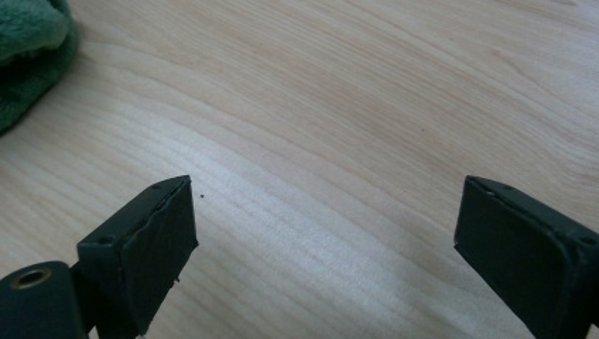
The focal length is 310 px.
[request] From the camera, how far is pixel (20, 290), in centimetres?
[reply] 5.3 centimetres
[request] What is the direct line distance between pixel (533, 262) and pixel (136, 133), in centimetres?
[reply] 14.9 centimetres
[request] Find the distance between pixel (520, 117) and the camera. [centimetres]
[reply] 13.9 centimetres
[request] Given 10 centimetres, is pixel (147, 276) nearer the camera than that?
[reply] yes
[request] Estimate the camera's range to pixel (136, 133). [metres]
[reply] 0.140 metres
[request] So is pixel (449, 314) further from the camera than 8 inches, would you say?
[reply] no
